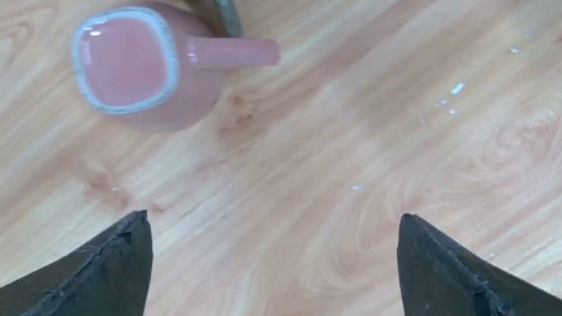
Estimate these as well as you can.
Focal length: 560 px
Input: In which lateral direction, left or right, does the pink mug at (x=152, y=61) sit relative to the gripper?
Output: left
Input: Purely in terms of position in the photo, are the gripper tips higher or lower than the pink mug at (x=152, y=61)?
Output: lower
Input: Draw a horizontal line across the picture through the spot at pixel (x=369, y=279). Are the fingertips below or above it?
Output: above
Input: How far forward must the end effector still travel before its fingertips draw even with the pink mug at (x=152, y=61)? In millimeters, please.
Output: 95
